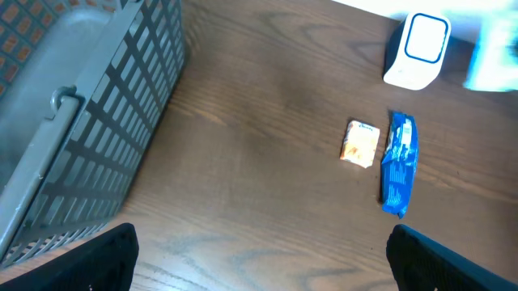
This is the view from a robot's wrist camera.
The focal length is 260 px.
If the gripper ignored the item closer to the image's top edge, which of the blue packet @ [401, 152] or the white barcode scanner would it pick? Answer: the blue packet
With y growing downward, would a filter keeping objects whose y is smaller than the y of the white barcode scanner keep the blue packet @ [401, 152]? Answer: no
